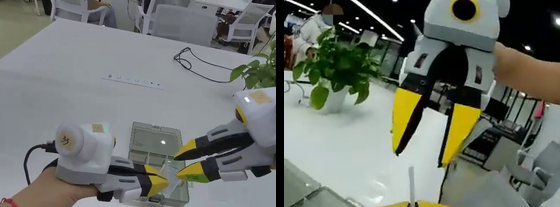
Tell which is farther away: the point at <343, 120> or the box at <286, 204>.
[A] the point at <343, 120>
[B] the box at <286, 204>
[A] the point at <343, 120>
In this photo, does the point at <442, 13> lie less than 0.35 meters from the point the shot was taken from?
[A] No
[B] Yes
[B] Yes
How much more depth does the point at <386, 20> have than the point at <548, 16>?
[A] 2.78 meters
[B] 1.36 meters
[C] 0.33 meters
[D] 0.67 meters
[A] 2.78 meters
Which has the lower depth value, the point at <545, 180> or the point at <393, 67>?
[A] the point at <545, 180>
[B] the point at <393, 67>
[A] the point at <545, 180>
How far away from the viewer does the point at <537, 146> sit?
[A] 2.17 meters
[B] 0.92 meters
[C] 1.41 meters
[A] 2.17 meters
